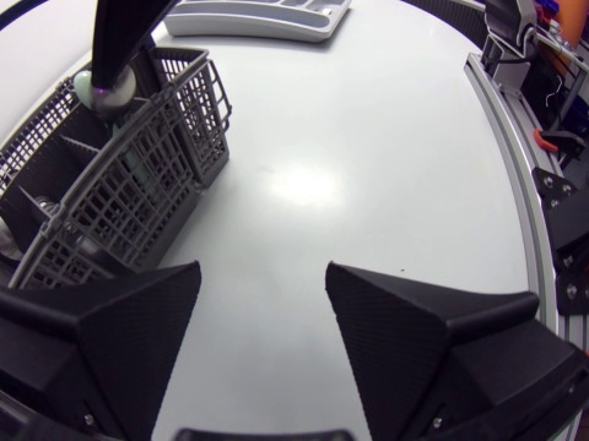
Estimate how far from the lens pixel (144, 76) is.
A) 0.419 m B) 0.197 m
B
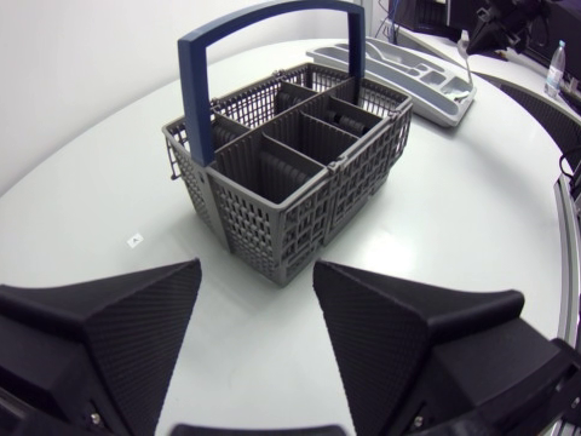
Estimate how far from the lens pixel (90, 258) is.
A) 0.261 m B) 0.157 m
A
